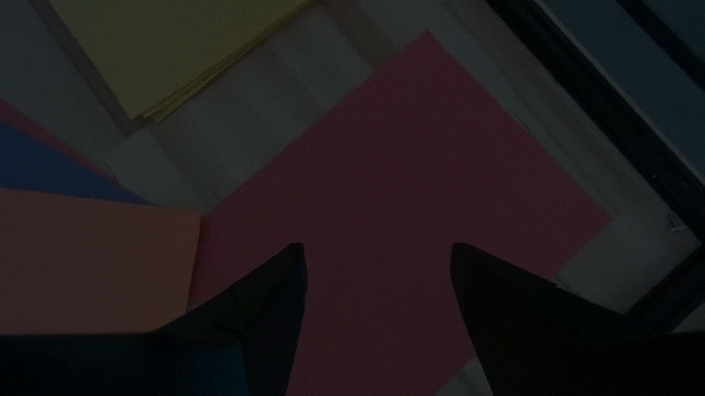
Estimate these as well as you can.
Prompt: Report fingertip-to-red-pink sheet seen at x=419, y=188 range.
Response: 20.2 cm

